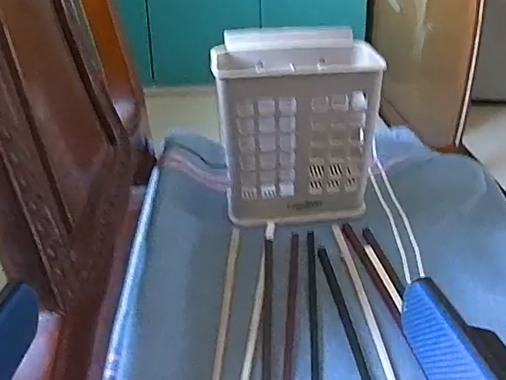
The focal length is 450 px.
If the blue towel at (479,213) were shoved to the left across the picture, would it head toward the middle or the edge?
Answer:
the middle
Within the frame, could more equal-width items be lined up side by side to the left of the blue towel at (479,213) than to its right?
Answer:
yes
